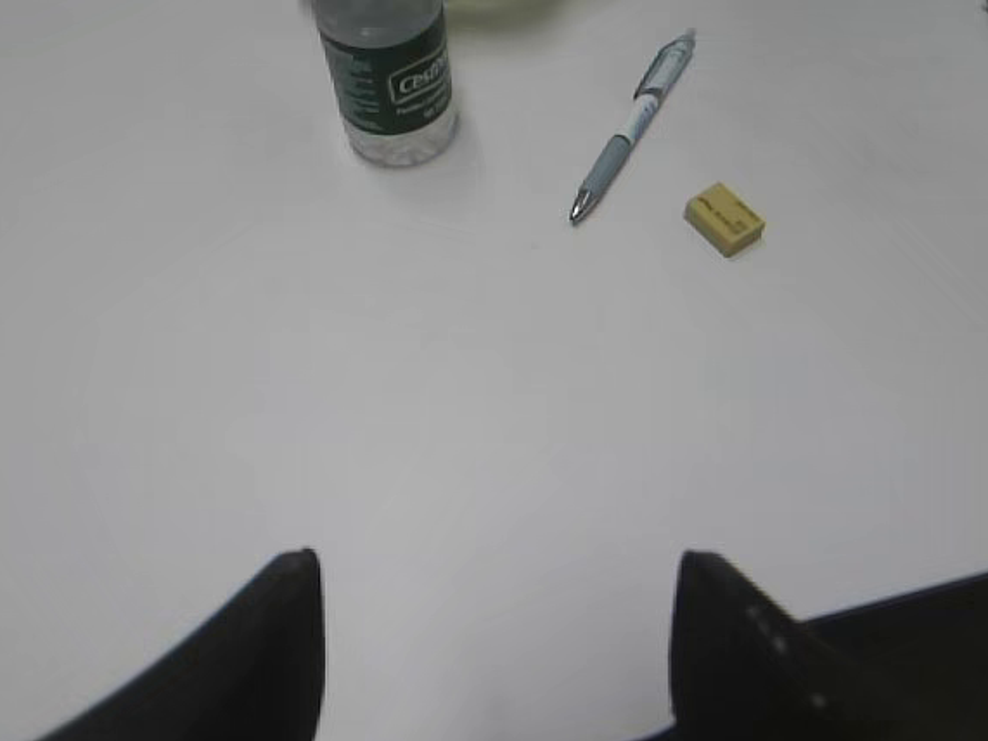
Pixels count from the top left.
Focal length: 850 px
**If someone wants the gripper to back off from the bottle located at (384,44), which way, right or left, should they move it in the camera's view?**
Right

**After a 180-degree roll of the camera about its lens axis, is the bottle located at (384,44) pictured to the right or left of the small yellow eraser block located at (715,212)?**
Right

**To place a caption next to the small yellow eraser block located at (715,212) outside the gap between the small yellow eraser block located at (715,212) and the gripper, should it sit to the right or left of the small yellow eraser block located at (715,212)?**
Right

